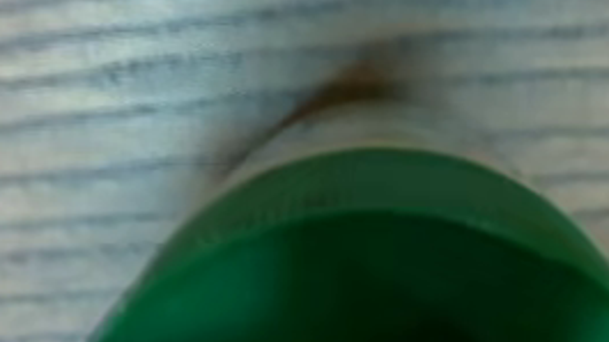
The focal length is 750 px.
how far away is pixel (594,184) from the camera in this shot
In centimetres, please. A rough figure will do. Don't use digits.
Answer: Fifteen centimetres
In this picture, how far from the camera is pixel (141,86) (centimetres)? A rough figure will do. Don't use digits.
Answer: Fifteen centimetres
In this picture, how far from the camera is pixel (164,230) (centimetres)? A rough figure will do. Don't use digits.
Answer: Fifteen centimetres
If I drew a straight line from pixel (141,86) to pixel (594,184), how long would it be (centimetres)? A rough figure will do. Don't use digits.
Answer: Nine centimetres
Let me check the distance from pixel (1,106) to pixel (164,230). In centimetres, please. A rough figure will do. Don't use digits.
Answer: Four centimetres
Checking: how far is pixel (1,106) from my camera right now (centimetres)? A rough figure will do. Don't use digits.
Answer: Fifteen centimetres
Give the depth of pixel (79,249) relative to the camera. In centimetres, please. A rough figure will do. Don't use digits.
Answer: Sixteen centimetres
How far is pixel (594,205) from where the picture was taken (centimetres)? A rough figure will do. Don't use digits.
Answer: Fifteen centimetres
